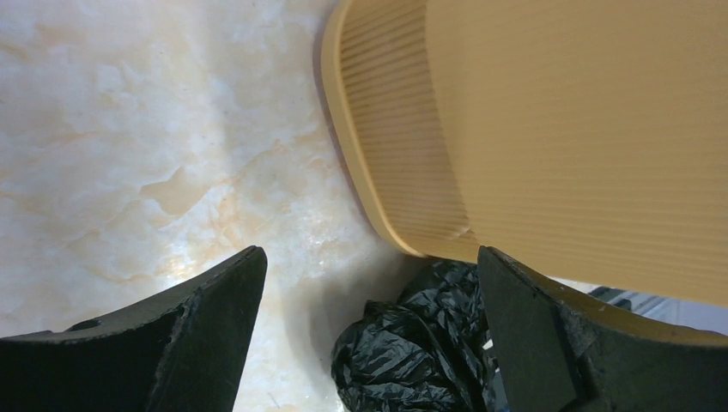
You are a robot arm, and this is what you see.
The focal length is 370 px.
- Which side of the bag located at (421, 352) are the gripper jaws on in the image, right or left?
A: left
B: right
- A
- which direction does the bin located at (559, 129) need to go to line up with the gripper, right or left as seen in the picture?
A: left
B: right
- A
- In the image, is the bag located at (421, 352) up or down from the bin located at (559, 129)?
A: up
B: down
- B
